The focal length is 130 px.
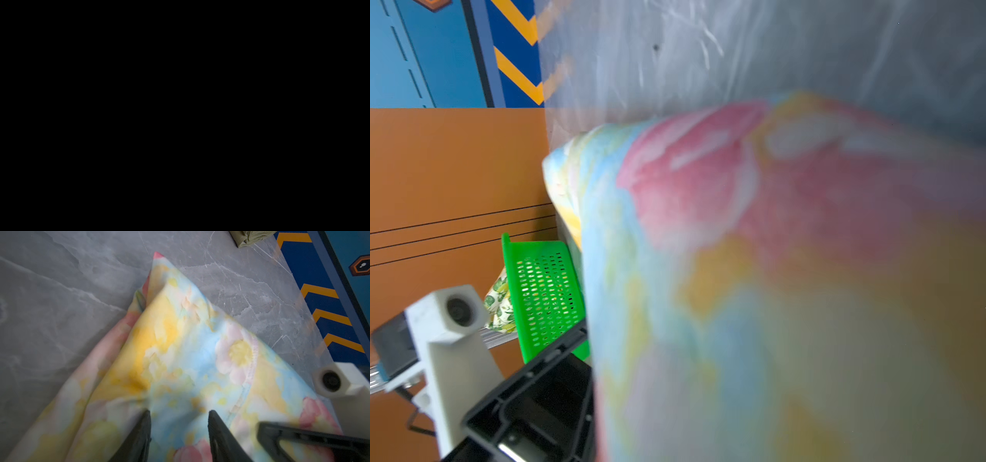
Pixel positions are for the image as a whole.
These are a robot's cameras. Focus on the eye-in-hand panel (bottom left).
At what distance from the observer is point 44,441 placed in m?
0.072

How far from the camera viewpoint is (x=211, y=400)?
105 millimetres

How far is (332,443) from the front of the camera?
106 millimetres

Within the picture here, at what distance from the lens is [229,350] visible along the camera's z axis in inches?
4.51

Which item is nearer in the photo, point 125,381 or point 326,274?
point 125,381

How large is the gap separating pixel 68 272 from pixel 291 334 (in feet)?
1.190

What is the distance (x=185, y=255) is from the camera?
0.166m

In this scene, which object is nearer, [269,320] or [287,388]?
[287,388]

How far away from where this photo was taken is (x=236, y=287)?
0.682 feet

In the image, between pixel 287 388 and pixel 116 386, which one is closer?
pixel 116 386

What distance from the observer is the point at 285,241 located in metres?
0.395

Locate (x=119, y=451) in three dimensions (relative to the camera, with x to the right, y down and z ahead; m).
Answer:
(-0.028, 0.047, 0.060)

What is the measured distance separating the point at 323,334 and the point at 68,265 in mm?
637

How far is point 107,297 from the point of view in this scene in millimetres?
109

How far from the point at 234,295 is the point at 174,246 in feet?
0.356

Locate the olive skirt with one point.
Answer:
(252, 236)

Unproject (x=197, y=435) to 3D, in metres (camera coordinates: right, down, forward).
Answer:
(0.013, 0.064, 0.097)

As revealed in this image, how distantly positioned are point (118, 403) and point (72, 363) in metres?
0.042
